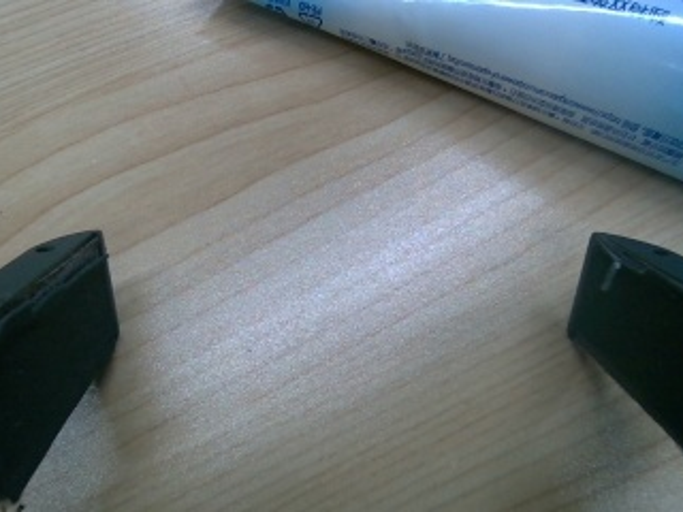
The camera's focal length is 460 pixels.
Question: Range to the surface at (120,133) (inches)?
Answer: 4.4 inches

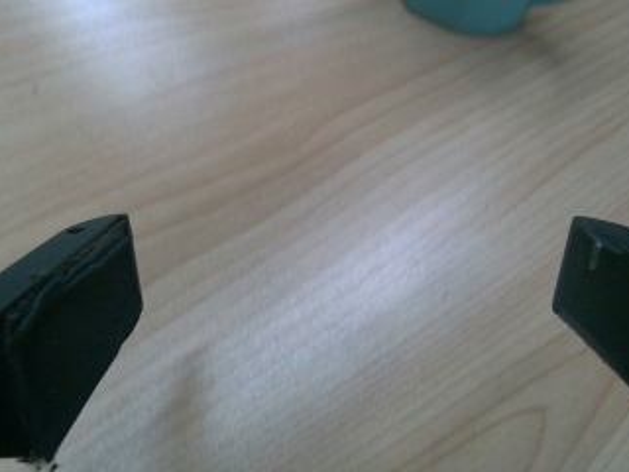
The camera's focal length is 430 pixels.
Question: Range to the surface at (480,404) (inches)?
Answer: 4.8 inches

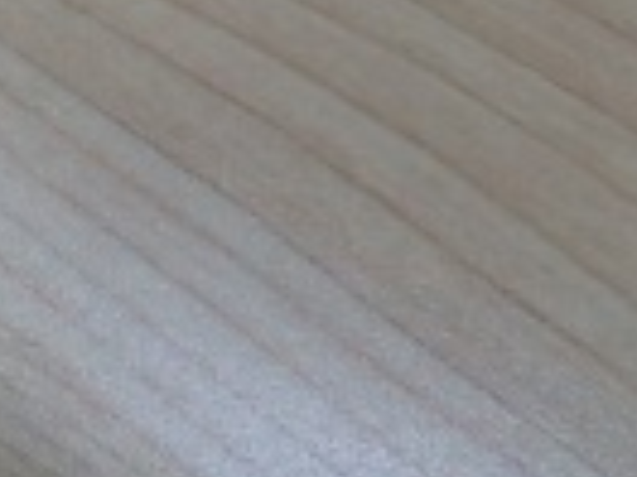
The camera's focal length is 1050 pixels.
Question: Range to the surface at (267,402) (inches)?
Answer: 4.0 inches

